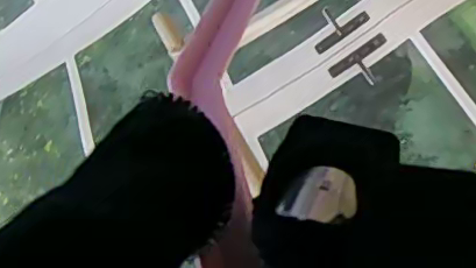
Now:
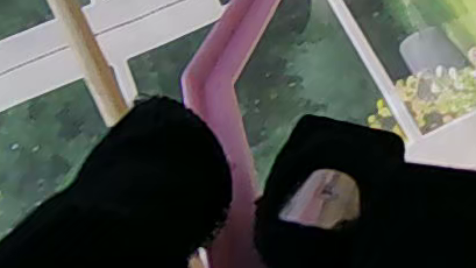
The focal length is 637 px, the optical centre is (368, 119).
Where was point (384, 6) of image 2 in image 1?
out of view
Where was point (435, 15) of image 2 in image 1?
out of view
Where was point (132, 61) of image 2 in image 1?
[259, 137]
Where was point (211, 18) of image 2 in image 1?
[323, 90]
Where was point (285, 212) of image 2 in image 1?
on the gripper
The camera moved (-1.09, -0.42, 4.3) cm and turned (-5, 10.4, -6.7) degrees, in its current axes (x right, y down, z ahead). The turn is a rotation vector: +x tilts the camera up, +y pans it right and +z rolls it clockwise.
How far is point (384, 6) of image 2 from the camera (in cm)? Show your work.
Match in image 1: out of view, so can't triangulate
Estimated depth ≈ 65.2 cm
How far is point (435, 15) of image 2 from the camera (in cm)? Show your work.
Match in image 1: out of view, so can't triangulate
Estimated depth ≈ 64.2 cm
